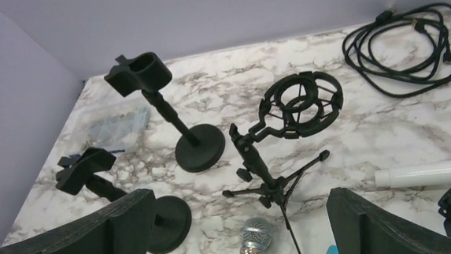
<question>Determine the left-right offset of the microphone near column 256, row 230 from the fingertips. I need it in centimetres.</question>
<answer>1.0 cm right</answer>
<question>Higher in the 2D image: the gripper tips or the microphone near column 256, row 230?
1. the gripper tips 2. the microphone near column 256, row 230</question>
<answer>1</answer>
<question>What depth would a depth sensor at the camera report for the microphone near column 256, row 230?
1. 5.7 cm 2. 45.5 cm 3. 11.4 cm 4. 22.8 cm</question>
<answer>2</answer>
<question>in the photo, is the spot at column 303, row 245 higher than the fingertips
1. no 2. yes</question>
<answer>1</answer>
